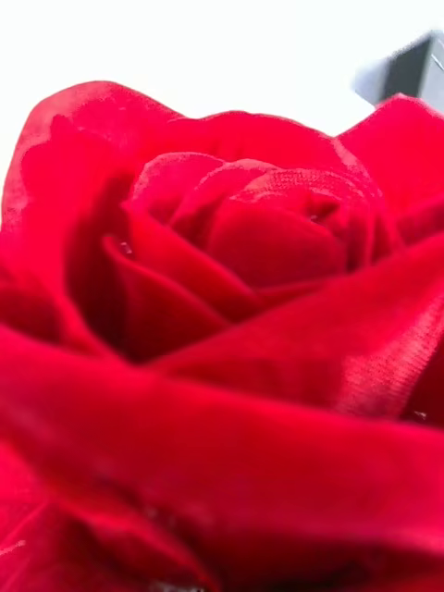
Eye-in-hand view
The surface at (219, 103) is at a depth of 10.5 inches.
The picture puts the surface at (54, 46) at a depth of 8.2 inches.
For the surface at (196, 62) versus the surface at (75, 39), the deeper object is the surface at (196, 62).
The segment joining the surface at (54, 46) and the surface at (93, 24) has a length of 1.2 inches.
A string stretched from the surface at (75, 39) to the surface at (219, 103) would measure 4.0 inches.
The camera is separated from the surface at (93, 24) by 8.6 inches.
